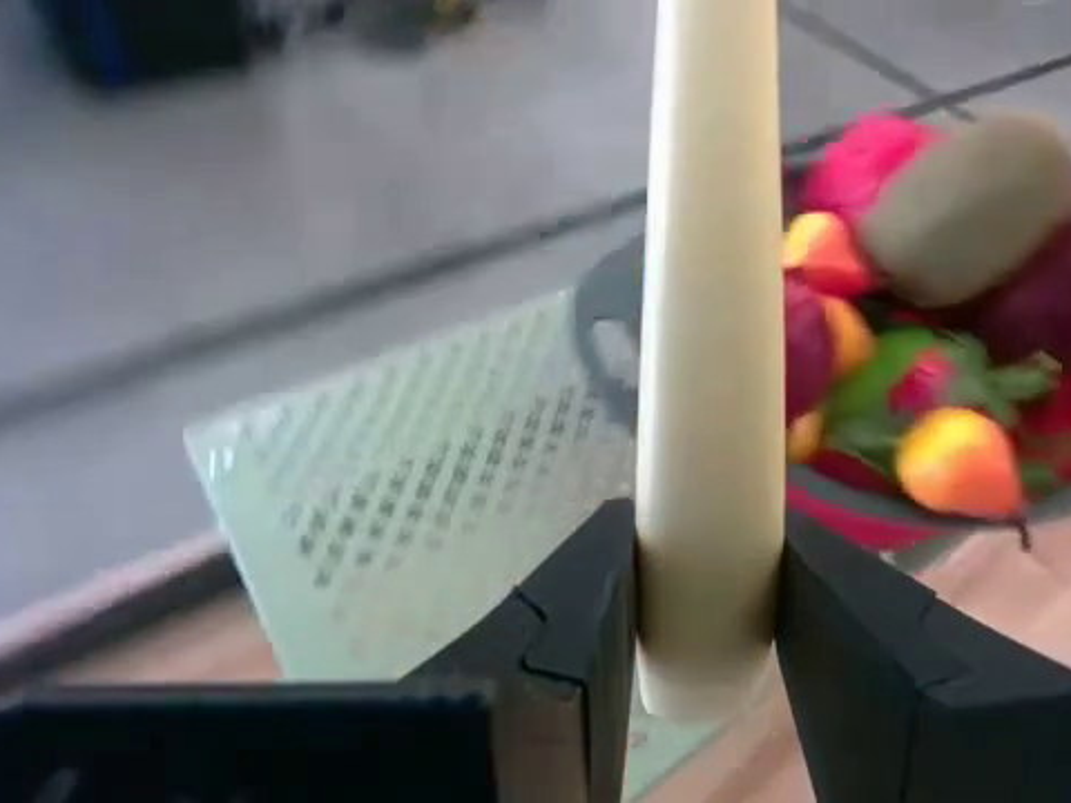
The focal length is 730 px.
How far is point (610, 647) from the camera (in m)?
0.07
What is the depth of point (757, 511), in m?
0.09
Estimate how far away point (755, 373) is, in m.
0.09
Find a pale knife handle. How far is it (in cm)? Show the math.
Position in the image: (710, 335)
Edges: (641, 361), (784, 361)
Size in pixels = 784 - 641 = 143 px
Physical size ≈ 1.9 cm
Depth = focal length * physical size / size in pixels = 730 * 1.9 / 143 = 9.7 cm
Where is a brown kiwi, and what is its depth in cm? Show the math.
Position in the image: (967, 206)
Edges: (924, 152), (1022, 261)
Size in pixels = sqrt((1022 - 924)^2 + (261 - 152)^2) = 147 px
Physical size ≈ 4.9 cm
Depth = focal length * physical size / size in pixels = 730 * 4.9 / 147 = 24.3 cm
